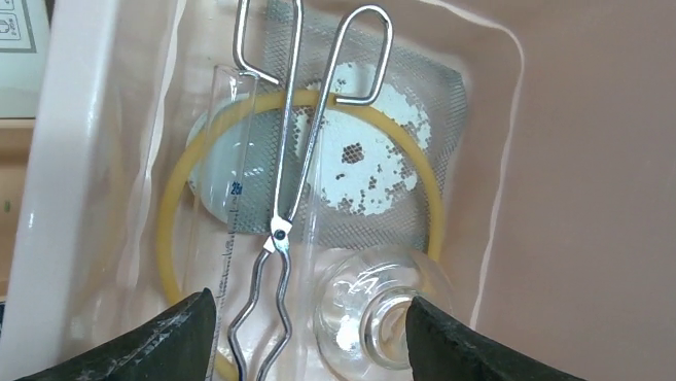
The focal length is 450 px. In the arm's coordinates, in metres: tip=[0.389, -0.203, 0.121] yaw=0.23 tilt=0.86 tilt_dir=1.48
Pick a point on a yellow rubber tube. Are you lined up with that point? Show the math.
Yellow rubber tube: at (271, 101)
Spot straight below the gripper: (253, 271)
Offset right in the image ≈ 0.006 m
Offset up in the image ≈ 0.085 m
Image right, in the arm's axes = (cos(yaw), sin(yaw)) = (cos(0.23), sin(0.23)) = (0.974, 0.228)
Image up, in the arm's axes = (-sin(yaw), cos(yaw)) = (-0.228, 0.974)
Move = offset right · image right + offset up · image up = 0.006 · (0.974, 0.228) + 0.085 · (-0.228, 0.974) = (-0.014, 0.084) m
Goal = tip + move = (0.389, -0.203) + (-0.014, 0.084) = (0.375, -0.119) m
Distance to move = √((-0.014)² + 0.084²) = 0.085 m
Lined up (within 0.02 m)? 0.085 ≥ 0.02, so no
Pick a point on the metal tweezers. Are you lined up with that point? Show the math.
Metal tweezers: at (277, 245)
Spot straight below the gripper: (253, 271)
Offset right in the image ≈ 0.011 m
Offset up in the image ≈ 0.014 m
Image right, in the arm's axes = (cos(yaw), sin(yaw)) = (cos(0.23), sin(0.23)) = (0.974, 0.228)
Image up, in the arm's axes = (-sin(yaw), cos(yaw)) = (-0.228, 0.974)
Move = offset right · image right + offset up · image up = 0.011 · (0.974, 0.228) + 0.014 · (-0.228, 0.974) = (0.008, 0.016) m
Goal = tip + move = (0.389, -0.203) + (0.008, 0.016) = (0.397, -0.187) m
Distance to move = √(0.008² + 0.016²) = 0.018 m
Lined up (within 0.02 m)? 0.018 < 0.02, so yes
